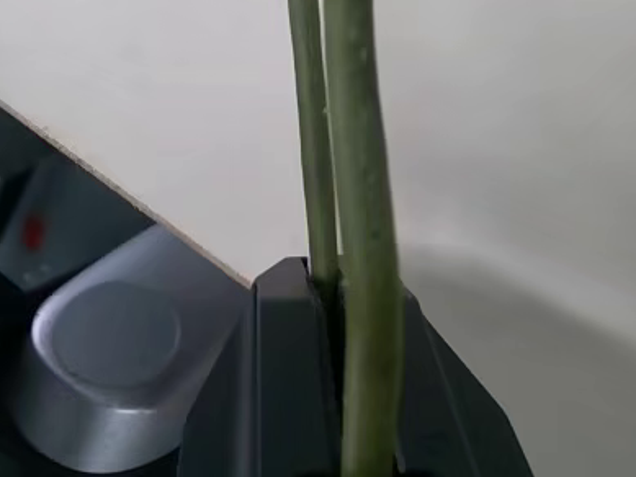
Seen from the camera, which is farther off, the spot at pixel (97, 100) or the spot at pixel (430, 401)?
The spot at pixel (97, 100).
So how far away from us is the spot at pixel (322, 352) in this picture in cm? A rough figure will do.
7 cm.
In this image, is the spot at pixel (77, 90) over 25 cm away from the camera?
Nope.
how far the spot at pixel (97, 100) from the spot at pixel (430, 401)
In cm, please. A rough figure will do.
10 cm.
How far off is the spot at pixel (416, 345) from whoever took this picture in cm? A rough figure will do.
7 cm.
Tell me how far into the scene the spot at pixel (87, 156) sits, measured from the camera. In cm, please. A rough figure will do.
13 cm.
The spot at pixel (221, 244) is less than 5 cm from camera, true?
Nope.
